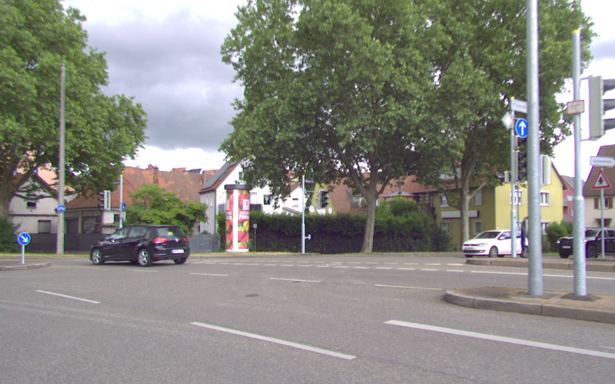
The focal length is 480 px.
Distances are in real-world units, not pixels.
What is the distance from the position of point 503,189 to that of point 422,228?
10.7m

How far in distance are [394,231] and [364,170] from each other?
6.00 metres

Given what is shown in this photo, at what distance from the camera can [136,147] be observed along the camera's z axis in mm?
38797

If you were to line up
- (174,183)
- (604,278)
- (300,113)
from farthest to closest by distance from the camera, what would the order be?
(174,183) > (300,113) > (604,278)

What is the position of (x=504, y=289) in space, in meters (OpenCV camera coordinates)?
(3.30, 1.59, 7.81)

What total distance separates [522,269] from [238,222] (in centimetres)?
1816

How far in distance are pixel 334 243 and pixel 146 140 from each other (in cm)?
1812

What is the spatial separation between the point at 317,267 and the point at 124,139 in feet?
82.8

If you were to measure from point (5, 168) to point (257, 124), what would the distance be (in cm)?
1977

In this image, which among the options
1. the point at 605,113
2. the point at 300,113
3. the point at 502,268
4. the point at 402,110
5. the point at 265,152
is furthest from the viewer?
the point at 265,152

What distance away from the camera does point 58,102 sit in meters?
35.3

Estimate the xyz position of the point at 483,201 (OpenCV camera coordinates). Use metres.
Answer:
(16.65, 0.85, 44.45)

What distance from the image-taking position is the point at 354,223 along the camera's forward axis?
38.9m

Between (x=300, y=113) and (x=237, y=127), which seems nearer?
(x=300, y=113)

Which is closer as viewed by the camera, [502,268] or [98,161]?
[502,268]

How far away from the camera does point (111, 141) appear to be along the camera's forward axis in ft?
113

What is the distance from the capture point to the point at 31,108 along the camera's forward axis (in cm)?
2963

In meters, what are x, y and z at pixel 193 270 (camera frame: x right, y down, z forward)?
(-3.44, 2.32, 14.43)

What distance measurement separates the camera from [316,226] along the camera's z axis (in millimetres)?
38729

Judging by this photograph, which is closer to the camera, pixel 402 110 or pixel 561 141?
pixel 402 110

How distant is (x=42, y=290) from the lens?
10.6 meters

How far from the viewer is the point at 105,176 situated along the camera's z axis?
3809 centimetres

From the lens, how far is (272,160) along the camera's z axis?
32560mm
